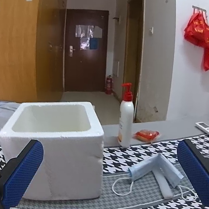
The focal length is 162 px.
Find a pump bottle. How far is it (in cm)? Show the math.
Pixel: (125, 120)
Endpoints: (124, 147), (129, 82)
Span in the image = sqrt((129 - 124)^2 + (147 - 82)^2) = 65 px
Actual span: about 20.1 cm
Depth = focal length * actual span / span in the image = 162 * 20.1 / 65 = 50.1 cm
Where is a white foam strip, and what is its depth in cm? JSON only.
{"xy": [164, 183], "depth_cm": 31.6}
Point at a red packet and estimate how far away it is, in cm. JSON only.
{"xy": [146, 135], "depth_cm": 52.8}
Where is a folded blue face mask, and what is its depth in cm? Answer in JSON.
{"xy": [154, 169], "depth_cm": 37.2}
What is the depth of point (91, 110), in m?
0.351
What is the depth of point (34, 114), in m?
0.368
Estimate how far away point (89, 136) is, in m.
0.245
